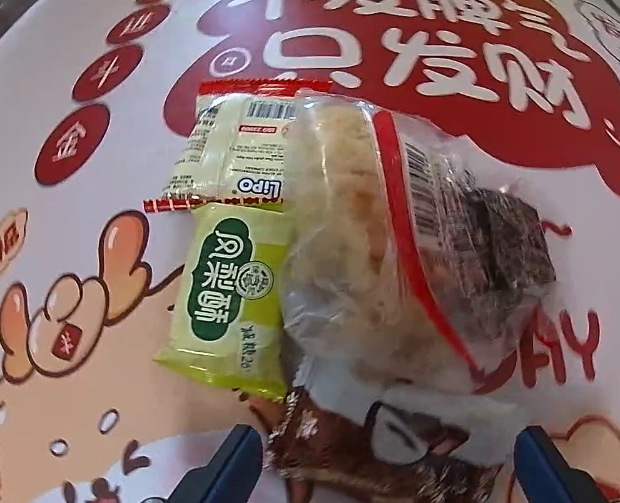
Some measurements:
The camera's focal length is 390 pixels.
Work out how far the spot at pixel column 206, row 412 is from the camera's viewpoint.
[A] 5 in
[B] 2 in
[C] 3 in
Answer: A
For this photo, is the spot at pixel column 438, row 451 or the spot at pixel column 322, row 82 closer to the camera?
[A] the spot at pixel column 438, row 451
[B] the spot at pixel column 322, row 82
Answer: A
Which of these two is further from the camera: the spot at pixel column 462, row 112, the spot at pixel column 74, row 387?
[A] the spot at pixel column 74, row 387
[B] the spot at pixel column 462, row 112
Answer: B
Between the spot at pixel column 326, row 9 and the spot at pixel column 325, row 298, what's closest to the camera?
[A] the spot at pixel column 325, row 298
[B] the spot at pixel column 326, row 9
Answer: A
